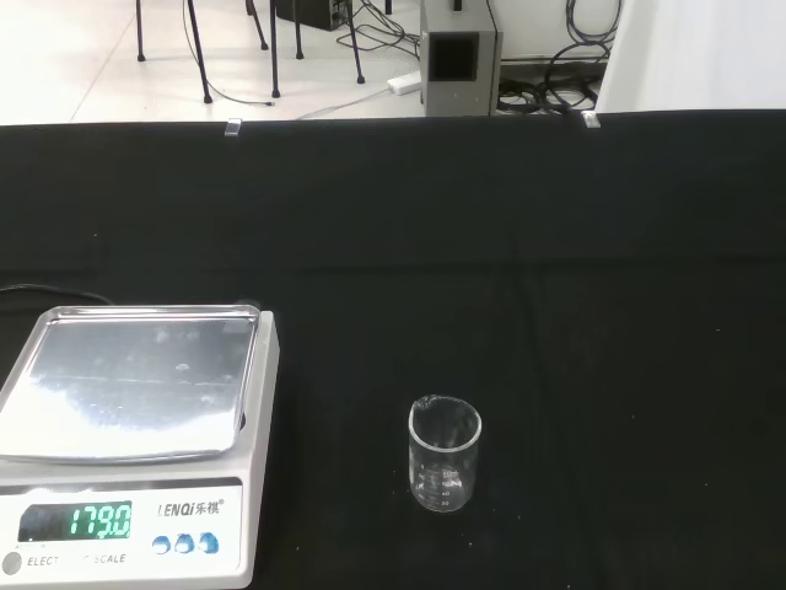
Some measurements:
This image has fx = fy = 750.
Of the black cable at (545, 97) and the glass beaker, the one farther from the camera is the black cable.
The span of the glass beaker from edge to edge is 4.9 cm.
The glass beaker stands 7.3 cm high.
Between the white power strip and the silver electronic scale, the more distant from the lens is the white power strip.
